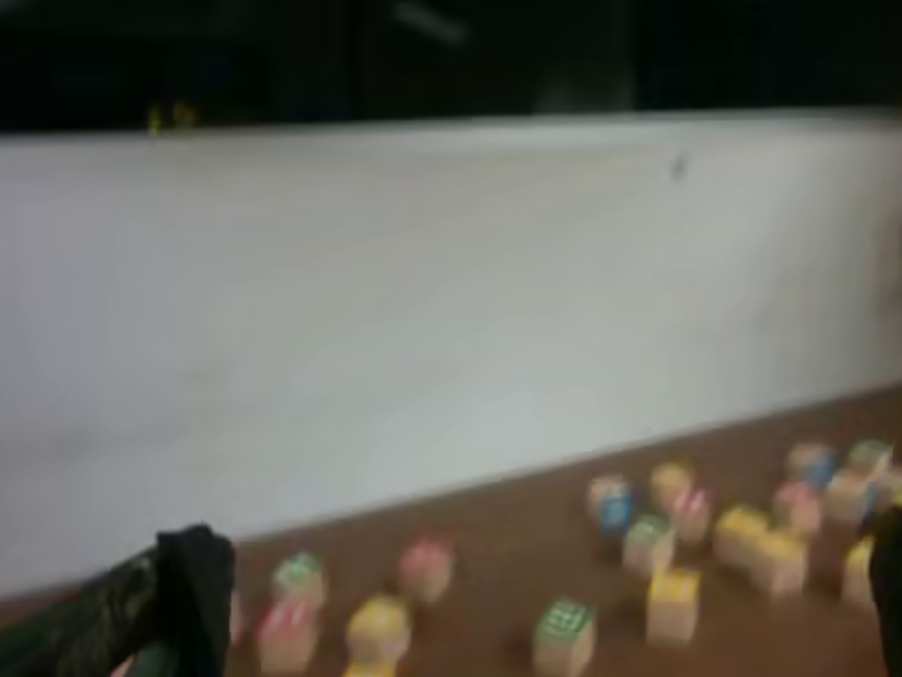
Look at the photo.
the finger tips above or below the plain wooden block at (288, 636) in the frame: above
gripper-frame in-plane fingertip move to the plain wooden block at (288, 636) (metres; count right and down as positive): -0.17, 0.30
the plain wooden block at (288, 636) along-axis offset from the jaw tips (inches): 9
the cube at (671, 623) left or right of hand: right
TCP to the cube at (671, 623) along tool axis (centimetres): 23
